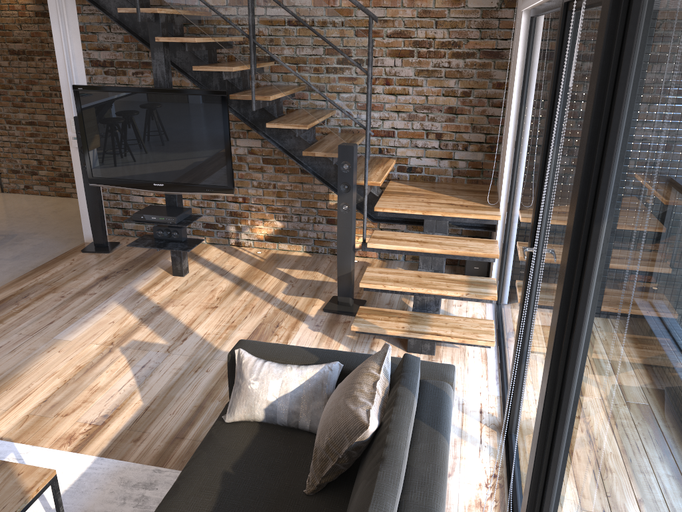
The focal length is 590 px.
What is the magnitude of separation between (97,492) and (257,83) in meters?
3.50

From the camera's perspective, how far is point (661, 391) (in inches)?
38.1

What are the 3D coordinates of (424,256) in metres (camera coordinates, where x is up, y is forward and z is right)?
(0.06, 4.08, 0.58)

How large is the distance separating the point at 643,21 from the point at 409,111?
3605mm

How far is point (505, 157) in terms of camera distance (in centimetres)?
418

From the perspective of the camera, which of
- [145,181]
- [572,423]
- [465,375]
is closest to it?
[572,423]

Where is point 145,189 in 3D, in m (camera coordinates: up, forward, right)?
(0.58, 4.52, -1.50)

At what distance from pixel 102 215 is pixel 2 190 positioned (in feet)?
12.0

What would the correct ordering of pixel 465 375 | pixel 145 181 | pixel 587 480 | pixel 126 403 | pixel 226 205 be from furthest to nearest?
pixel 226 205, pixel 145 181, pixel 465 375, pixel 126 403, pixel 587 480

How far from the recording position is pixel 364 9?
12.0ft

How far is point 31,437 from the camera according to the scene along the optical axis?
9.68ft

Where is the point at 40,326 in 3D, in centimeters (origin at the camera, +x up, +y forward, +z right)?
(-42, 405, -206)

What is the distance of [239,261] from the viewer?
17.1 feet

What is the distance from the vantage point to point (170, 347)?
3804mm

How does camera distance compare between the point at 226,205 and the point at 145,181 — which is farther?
the point at 226,205

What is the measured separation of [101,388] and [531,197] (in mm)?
2563

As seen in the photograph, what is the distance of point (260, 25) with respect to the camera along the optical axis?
387 centimetres

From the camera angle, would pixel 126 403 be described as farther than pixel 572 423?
Yes

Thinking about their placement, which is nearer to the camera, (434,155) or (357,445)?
(357,445)

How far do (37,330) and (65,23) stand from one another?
111 inches

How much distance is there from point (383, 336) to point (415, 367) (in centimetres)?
167

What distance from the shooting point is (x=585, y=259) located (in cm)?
155

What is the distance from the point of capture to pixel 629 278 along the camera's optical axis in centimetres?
120
